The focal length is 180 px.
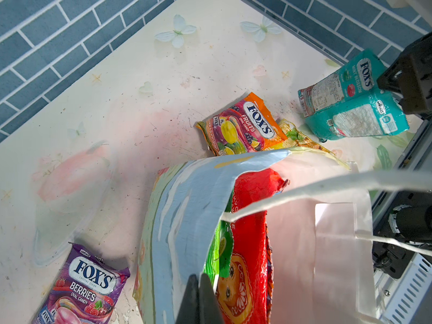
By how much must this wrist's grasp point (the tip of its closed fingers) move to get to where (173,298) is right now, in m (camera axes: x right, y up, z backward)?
(-0.016, -0.020, -0.009)

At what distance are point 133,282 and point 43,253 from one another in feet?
0.63

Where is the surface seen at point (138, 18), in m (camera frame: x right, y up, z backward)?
(-0.219, 0.374, -0.509)

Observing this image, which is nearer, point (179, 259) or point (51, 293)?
point (179, 259)

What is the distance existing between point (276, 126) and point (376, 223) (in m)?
0.27

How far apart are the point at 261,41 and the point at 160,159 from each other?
1.338 ft

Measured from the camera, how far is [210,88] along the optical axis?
46.6cm

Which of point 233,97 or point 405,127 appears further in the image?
point 233,97

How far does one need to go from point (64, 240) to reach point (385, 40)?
0.83 m

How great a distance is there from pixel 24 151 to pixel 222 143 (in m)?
0.46

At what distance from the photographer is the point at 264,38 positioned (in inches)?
20.78

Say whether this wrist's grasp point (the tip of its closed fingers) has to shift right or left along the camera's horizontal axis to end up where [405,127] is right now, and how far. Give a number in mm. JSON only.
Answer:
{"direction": "right", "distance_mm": 276}

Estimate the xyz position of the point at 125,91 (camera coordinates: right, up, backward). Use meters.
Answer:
(-0.229, 0.165, -0.447)

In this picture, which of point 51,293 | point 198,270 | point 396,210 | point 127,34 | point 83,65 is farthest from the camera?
point 127,34

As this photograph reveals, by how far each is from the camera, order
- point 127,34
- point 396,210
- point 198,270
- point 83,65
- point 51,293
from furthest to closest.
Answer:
point 127,34 → point 83,65 → point 396,210 → point 51,293 → point 198,270

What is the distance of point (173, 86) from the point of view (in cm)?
46.0

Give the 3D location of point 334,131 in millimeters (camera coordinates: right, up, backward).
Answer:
(230, 54, -386)

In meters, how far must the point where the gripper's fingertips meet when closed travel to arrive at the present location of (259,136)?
0.33

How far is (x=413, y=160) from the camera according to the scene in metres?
0.45

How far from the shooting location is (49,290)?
0.30 metres

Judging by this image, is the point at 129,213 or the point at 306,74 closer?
the point at 129,213

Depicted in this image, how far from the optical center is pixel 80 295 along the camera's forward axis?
28.6cm

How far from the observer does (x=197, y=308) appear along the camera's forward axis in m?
0.07

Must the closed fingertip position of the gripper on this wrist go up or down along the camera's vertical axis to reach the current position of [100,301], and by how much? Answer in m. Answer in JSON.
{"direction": "down", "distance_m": 0.174}

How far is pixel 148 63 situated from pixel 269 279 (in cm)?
51.8

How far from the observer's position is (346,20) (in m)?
0.51

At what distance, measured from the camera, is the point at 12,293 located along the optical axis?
0.30 meters
